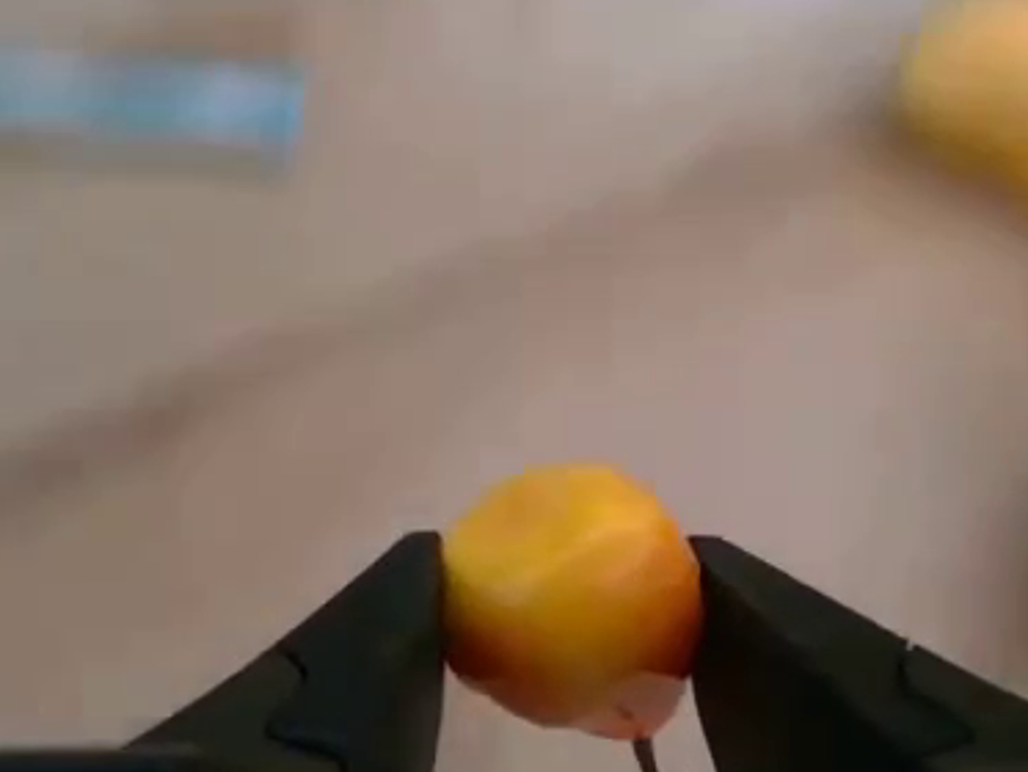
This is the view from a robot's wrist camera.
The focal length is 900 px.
**I want to know how far the small round orange fruit is from the camera.
Options: 187mm | 400mm | 41mm | 88mm**
88mm

**For my lab report, what is the width of the small round orange fruit?
Options: 107mm | 208mm | 55mm | 28mm**
28mm

